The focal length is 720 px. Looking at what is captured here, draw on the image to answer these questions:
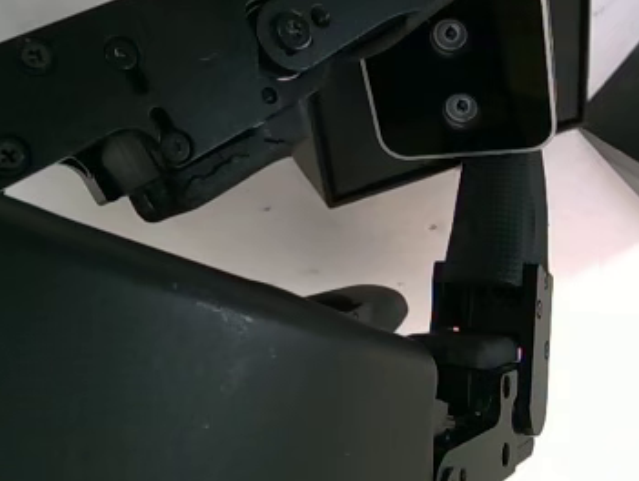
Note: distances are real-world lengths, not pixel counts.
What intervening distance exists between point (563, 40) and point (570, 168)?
0.09 metres

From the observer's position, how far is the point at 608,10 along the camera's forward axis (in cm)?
24.2

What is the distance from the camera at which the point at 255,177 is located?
0.23m

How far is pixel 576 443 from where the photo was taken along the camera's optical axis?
0.38m

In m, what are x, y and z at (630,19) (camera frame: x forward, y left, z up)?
(0.247, -0.114, 0.081)

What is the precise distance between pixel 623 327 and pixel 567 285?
0.175ft

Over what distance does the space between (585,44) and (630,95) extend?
59 mm

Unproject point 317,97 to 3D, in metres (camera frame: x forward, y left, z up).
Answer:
(0.181, 0.000, 0.037)

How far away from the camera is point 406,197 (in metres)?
0.26

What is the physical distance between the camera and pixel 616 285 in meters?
0.32

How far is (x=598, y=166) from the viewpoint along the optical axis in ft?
0.92

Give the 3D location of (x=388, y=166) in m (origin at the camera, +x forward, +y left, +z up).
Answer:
(0.198, -0.019, 0.021)

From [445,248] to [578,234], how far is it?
0.212 feet

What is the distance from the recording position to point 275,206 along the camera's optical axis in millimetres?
240

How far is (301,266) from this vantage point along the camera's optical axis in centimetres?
25.7

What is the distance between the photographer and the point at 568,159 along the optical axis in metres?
0.27
